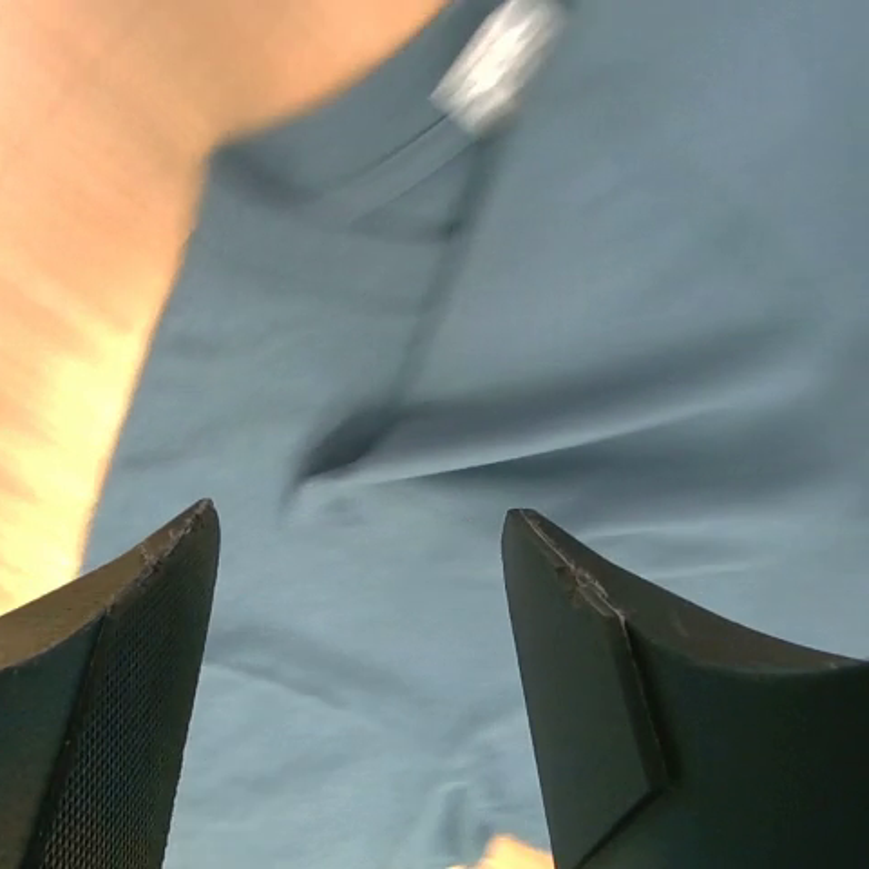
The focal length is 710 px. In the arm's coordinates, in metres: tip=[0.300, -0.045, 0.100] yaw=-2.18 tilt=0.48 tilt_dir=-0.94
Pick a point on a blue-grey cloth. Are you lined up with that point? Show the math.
Blue-grey cloth: at (652, 315)
Going straight down, the gripper lands at: (321, 382)
Error right in the image ≈ 0.112 m
Error up in the image ≈ 0.017 m
Image right, in the arm's axes = (cos(yaw), sin(yaw)) = (cos(-2.18), sin(-2.18)) = (-0.572, -0.820)
Image up, in the arm's axes = (-sin(yaw), cos(yaw)) = (0.820, -0.572)
Move = error right × image right + error up × image up = 0.112 × (-0.572, -0.820) + 0.017 × (0.820, -0.572) = (-0.050, -0.102) m
New position = tip + move = (0.300, -0.045) + (-0.050, -0.102) = (0.250, -0.147) m
Length of the move = √((-0.050)² + (-0.102)²) = 0.114 m
Lined up (within 0.02 m)? 0.114 ≥ 0.02, so no
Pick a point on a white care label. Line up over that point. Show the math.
White care label: at (478, 91)
Going straight down, the gripper lands at: (321, 382)
Error right in the image ≈ 0.046 m
Error up in the image ≈ 0.086 m
Image right, in the arm's axes = (cos(yaw), sin(yaw)) = (cos(-2.18), sin(-2.18)) = (-0.572, -0.820)
Image up, in the arm's axes = (-sin(yaw), cos(yaw)) = (0.820, -0.572)
Move = error right × image right + error up × image up = 0.046 × (-0.572, -0.820) + 0.086 × (0.820, -0.572) = (0.044, -0.087) m
New position = tip + move = (0.300, -0.045) + (0.044, -0.087) = (0.344, -0.132) m
Length of the move = √(0.044² + (-0.087)²) = 0.097 m
Lined up already (within 0.02 m)? 0.097 ≥ 0.02, so no
